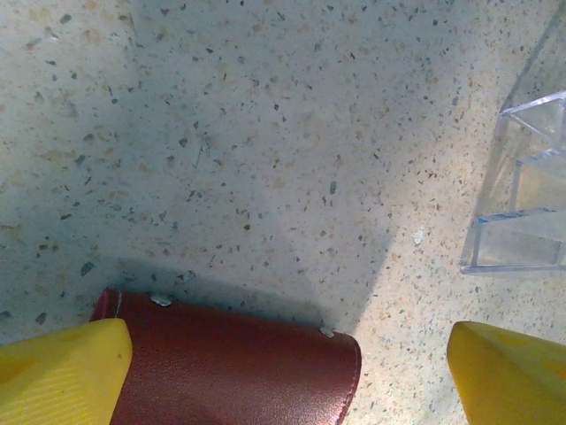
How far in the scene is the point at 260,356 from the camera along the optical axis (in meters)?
0.11

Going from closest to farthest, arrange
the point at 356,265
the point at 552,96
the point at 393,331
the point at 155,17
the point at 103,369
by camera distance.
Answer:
the point at 103,369 → the point at 155,17 → the point at 356,265 → the point at 393,331 → the point at 552,96

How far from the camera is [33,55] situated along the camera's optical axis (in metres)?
0.09

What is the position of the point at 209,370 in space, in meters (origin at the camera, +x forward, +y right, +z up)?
(0.105, -0.023, -0.048)

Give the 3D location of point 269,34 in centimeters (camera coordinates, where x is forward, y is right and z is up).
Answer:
(12.0, -0.5, 6.2)

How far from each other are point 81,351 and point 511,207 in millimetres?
240

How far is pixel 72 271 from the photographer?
104 mm

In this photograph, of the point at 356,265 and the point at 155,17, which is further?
the point at 356,265

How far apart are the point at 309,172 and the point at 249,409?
8.8cm

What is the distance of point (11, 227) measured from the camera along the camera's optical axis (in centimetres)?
9.4

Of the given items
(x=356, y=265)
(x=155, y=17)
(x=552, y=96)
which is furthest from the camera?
(x=552, y=96)

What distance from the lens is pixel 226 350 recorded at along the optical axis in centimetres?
10.9

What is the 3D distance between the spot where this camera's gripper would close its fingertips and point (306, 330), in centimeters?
4.2

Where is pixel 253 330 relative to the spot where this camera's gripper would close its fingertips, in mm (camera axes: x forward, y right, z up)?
(25, -11, -6)

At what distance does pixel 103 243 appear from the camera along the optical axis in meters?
0.11

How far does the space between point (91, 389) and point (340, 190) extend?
11.0 cm

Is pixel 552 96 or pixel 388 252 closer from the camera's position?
pixel 388 252

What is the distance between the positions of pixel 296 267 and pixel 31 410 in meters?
0.10

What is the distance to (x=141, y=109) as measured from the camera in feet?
0.34

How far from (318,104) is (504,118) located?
13.0cm

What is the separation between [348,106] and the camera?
142 mm

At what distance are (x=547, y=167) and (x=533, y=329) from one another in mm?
129

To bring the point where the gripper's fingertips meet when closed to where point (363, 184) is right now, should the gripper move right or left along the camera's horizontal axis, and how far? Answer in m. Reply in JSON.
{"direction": "right", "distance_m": 0.034}

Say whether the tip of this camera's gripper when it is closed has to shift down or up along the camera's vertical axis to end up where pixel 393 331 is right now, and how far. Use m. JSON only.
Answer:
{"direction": "down", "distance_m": 0.030}

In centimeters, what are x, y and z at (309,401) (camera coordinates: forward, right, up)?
(12.1, 0.9, -6.7)

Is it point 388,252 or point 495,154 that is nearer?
point 388,252

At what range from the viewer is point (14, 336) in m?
0.10
